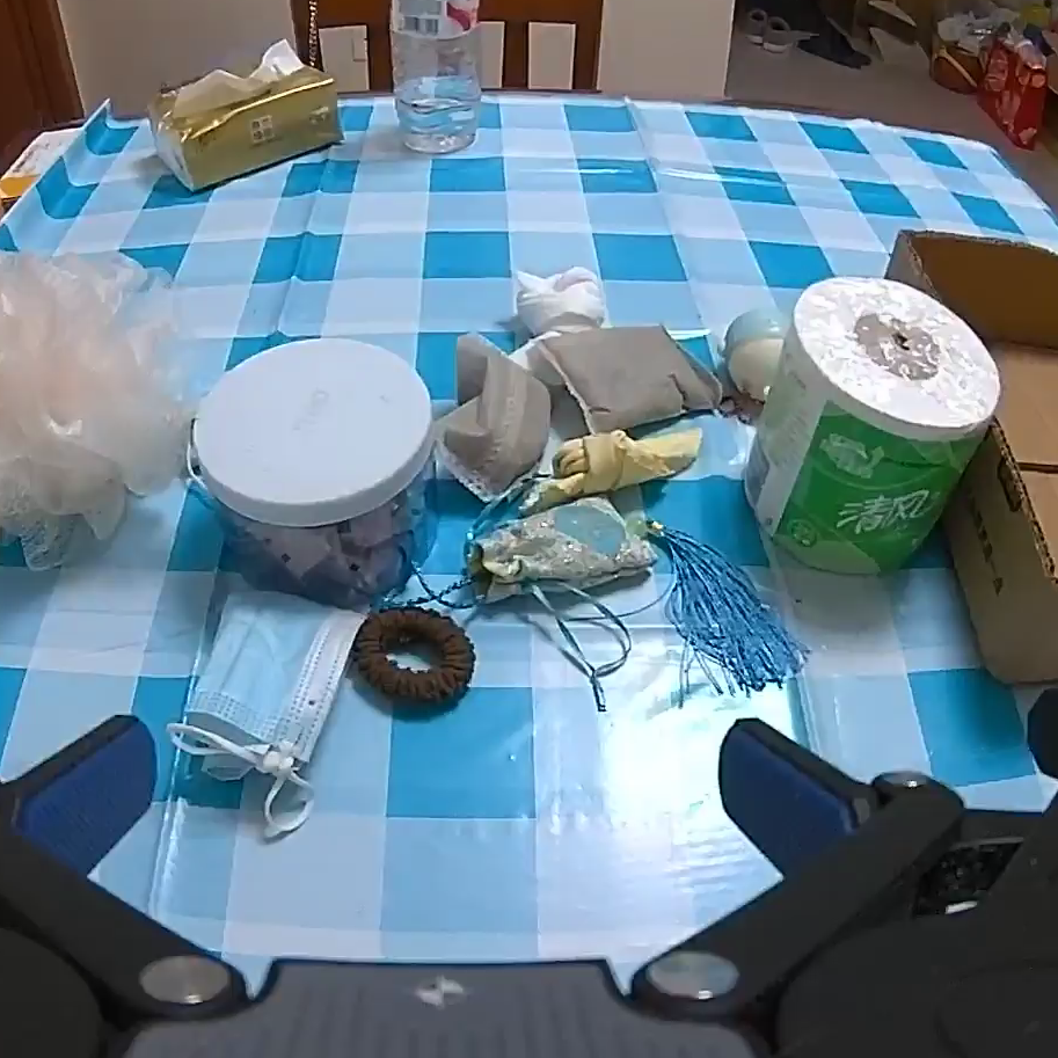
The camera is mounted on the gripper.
If the face mask at (271, 675) were shoved to the left across the picture, would it head toward the middle or the edge?
Answer:
the edge
Rotating the image by a half turn, which half holds the face mask at (271, 675), left or right?
Answer:
right
